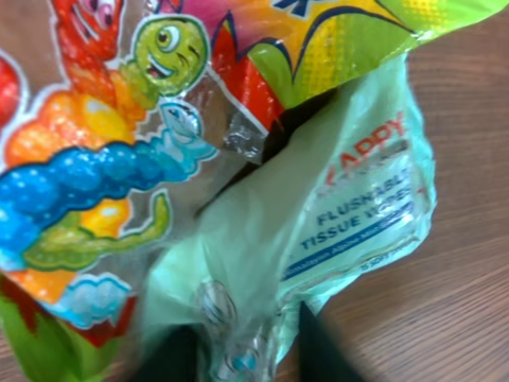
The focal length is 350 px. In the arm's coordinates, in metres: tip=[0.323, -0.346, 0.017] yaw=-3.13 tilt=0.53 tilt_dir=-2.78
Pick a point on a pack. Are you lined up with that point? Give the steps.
Pack: at (347, 212)
Spot straight below the gripper: (208, 268)
Offset right in the image ≈ 0.023 m
Offset up in the image ≈ 0.029 m
Image right, in the arm's axes = (cos(yaw), sin(yaw)) = (cos(-3.13), sin(-3.13)) = (-1.000, -0.012)
Image up, in the arm's axes = (-sin(yaw), cos(yaw)) = (0.012, -1.000)
Move = offset right × image right + offset up × image up = 0.023 × (-1.000, -0.012) + 0.029 × (0.012, -1.000) = (-0.023, -0.029) m
New position = tip + move = (0.323, -0.346) + (-0.023, -0.029) = (0.300, -0.375) m
Distance to move = √((-0.023)² + (-0.029)²) = 0.037 m
Lined up (within 0.02 m)? 0.037 ≥ 0.02, so no
